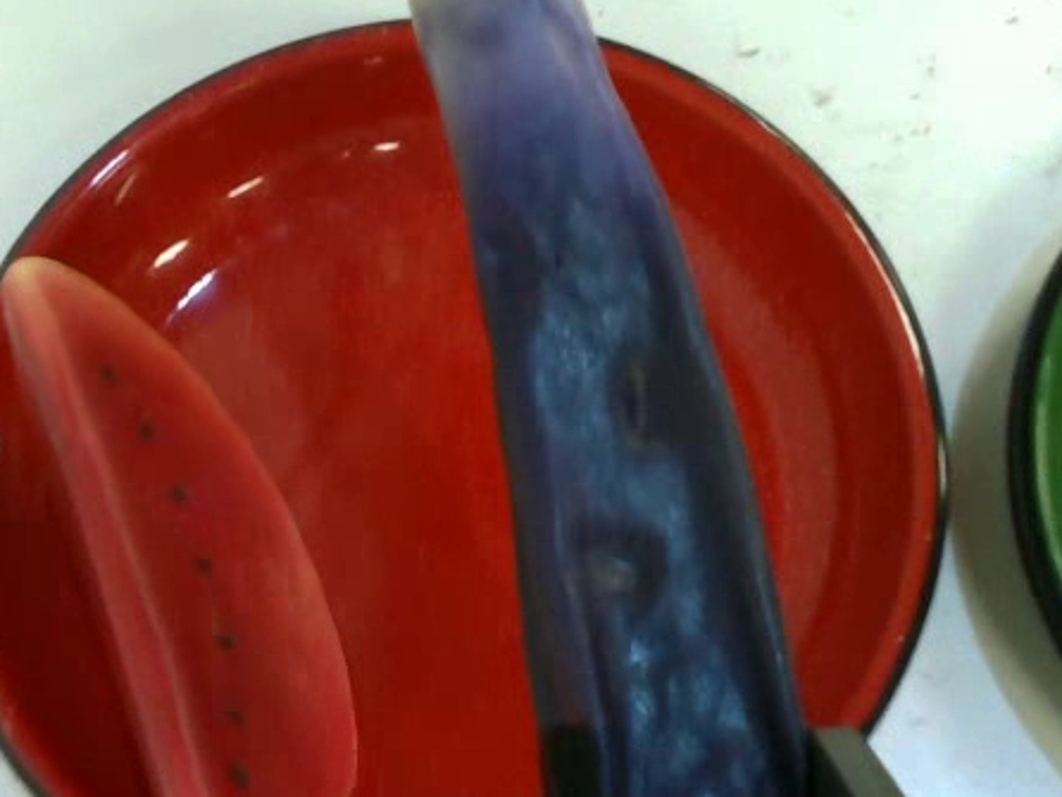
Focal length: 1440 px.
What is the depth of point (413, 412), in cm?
38.6
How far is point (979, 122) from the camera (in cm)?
40.1
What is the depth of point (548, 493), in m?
0.180
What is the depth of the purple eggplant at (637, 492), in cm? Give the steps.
Real span ≈ 3.0 cm
Endpoints: (515, 514), (747, 474)
Apparent span = √((747 − 515)² + (514 − 474)²) = 235 px
Depth = focal length × real span ÷ apparent span = 1440 × 3.0 ÷ 235 = 18.4 cm
